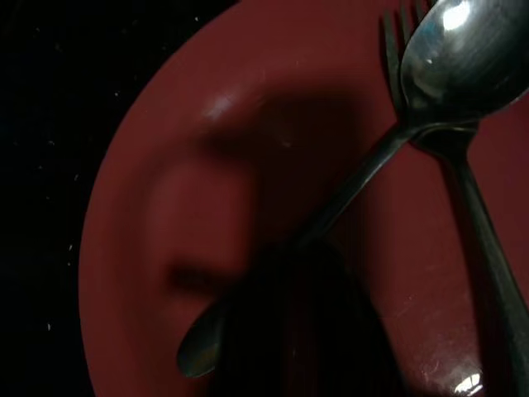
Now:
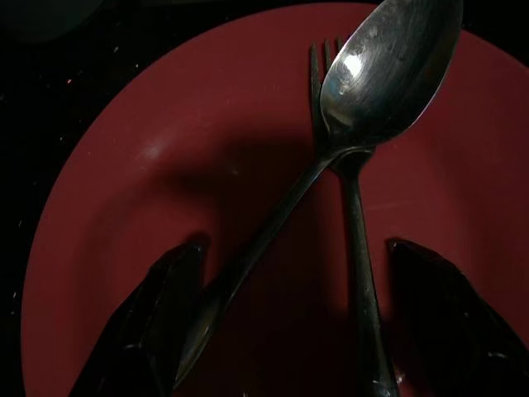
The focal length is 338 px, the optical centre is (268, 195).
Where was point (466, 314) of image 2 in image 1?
on the gripper
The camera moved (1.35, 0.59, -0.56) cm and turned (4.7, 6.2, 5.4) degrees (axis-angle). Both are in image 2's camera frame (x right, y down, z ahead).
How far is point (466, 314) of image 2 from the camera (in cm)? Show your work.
Match in image 1: it moves with the camera, so can't triangulate
Depth ≈ 7.2 cm
